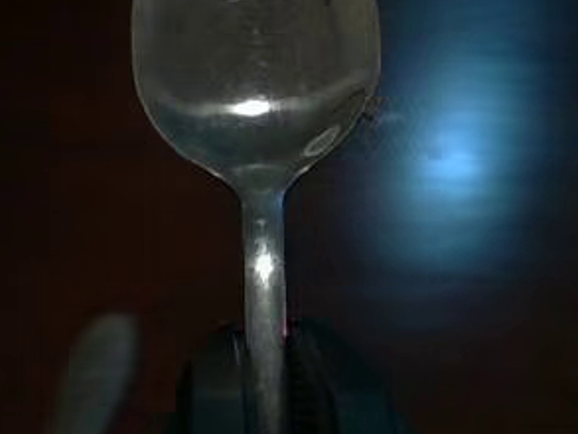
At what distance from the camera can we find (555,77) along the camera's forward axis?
369 mm

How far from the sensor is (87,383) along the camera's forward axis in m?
0.214

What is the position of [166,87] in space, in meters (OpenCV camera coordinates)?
(-0.020, -0.021, 0.128)

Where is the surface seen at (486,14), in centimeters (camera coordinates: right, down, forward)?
(9.6, -10.0, 41.9)

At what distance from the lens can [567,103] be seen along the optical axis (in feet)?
1.146

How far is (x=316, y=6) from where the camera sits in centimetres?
12.9

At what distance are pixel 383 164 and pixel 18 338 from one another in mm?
150

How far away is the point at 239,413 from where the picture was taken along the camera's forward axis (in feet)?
0.277

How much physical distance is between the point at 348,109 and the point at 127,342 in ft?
0.406

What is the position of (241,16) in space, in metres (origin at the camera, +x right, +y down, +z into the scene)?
(-0.008, -0.031, 0.124)

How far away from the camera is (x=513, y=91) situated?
1.169 feet

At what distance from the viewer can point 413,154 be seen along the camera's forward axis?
0.314 meters

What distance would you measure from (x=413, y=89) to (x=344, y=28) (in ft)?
0.752

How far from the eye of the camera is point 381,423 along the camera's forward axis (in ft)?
0.279

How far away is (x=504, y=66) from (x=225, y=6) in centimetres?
27.4

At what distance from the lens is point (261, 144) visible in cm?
12.4
